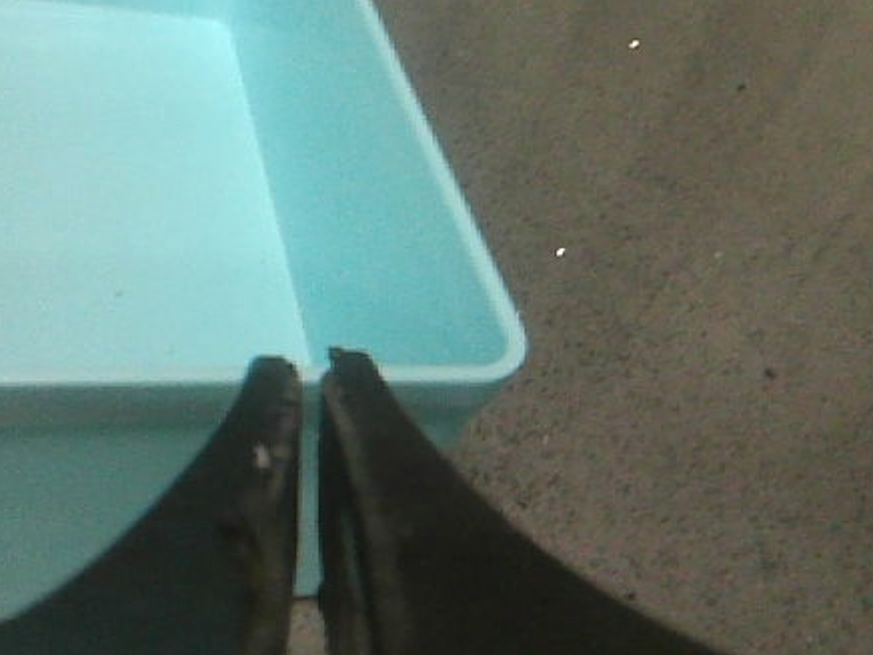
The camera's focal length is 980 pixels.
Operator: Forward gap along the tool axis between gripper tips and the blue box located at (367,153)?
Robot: Moving straight along its axis, the tool tip reaches the level of the blue box located at (367,153) after 19.6cm.
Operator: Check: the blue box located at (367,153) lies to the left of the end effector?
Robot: No
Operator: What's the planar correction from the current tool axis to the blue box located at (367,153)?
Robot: The alignment correction needed for the blue box located at (367,153) in the end effector's frame is 2.1cm to the right and 2.5cm down.
